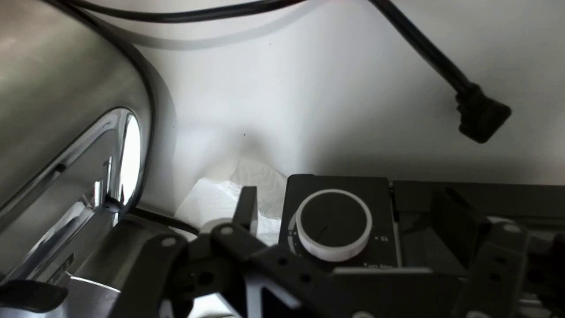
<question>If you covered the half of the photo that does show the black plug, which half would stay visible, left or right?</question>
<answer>Left</answer>
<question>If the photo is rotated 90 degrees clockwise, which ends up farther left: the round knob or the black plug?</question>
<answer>The round knob</answer>
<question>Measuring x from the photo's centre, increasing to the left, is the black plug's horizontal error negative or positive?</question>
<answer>Negative</answer>
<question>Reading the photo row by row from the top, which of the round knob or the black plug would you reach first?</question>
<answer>The black plug</answer>
